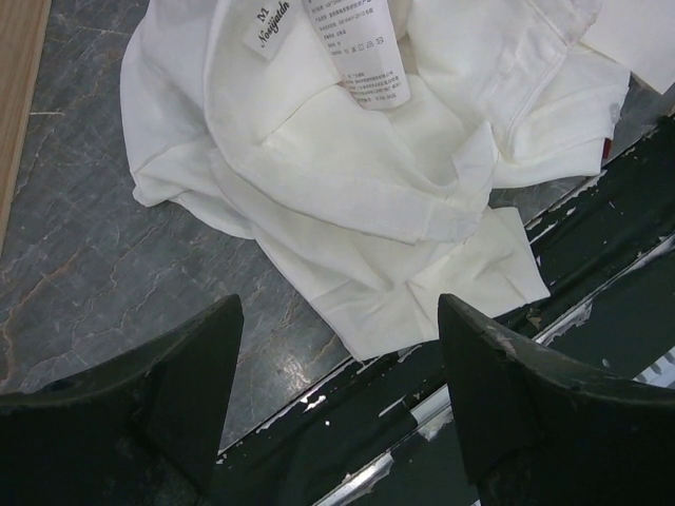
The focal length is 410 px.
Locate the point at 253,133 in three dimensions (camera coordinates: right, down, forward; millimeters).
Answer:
(-50, -66, 229)

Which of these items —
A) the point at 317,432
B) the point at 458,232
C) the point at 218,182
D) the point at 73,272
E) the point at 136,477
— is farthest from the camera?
the point at 73,272

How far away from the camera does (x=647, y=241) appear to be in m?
0.27

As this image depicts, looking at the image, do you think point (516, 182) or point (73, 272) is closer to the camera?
point (516, 182)

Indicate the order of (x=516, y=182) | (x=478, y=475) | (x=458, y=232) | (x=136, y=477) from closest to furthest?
(x=136, y=477), (x=478, y=475), (x=458, y=232), (x=516, y=182)

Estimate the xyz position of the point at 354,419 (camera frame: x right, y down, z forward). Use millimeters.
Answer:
(7, 108, 266)

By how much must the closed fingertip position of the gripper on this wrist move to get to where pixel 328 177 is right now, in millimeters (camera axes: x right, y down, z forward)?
(-6, -58, 63)

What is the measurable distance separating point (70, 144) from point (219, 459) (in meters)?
0.27

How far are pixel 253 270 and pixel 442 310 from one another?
0.18 m

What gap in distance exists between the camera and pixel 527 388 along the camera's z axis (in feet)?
0.25

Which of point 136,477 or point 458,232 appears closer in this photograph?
point 136,477

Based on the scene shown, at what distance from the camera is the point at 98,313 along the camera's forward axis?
0.30m

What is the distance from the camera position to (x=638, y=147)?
277 millimetres

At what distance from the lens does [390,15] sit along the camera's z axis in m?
0.21

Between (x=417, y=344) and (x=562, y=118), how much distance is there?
154 millimetres

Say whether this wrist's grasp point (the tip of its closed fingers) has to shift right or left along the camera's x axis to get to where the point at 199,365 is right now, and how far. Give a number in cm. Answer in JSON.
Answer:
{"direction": "left", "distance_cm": 3.5}

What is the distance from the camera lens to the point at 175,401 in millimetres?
91

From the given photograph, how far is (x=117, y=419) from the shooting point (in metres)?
0.07

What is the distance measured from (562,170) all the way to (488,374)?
16.8 cm

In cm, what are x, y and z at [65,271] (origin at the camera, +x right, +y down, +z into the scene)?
(-20.9, 1.4, 30.6)

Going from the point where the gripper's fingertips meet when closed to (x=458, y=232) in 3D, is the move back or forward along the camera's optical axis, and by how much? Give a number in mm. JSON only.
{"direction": "forward", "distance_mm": 47}

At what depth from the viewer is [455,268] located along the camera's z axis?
0.859 feet

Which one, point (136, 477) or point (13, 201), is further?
point (13, 201)

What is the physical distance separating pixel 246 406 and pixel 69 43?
329mm

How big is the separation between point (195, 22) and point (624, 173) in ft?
0.98

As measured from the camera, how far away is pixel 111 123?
0.32 metres

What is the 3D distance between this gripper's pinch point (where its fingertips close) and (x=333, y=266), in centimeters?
9.7
